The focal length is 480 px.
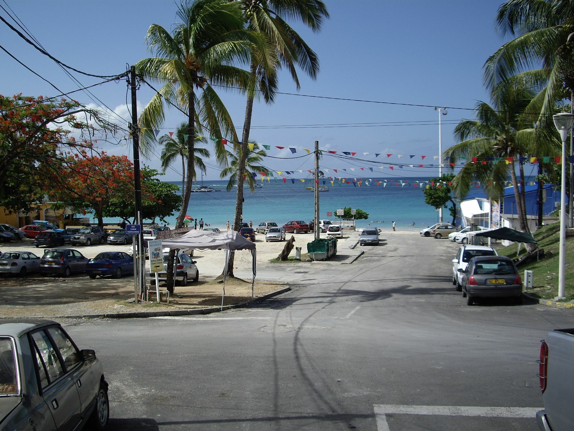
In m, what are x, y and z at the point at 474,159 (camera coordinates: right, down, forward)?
(10.15, -3.01, 25.81)

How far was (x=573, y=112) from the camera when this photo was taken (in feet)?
66.9

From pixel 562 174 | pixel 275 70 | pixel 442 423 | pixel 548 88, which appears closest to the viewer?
pixel 442 423

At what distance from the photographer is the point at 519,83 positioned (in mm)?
20625

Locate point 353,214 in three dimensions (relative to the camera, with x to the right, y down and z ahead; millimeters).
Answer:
(8455, -165, 60875)

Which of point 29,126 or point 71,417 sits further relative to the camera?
point 29,126

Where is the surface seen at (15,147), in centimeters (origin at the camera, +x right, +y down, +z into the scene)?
(-1010, -253, 1775)

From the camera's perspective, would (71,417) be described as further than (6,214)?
No

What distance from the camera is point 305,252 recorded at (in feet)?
125

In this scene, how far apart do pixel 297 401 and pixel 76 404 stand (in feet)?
8.99

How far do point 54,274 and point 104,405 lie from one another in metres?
21.0

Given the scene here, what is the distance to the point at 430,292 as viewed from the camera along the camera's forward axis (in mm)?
18047

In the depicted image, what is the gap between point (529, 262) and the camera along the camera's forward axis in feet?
73.0

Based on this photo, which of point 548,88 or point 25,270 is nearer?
point 548,88

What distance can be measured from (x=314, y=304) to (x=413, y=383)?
9095mm

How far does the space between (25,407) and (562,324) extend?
1163 centimetres

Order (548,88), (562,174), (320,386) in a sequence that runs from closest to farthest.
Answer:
(320,386) < (562,174) < (548,88)

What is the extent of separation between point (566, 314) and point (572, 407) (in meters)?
10.6

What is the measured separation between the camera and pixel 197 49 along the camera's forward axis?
1709 cm

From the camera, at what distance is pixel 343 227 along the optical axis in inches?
2534

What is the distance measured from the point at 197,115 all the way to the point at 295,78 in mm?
4742

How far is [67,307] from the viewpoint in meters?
14.7

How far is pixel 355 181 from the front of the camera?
4416 centimetres
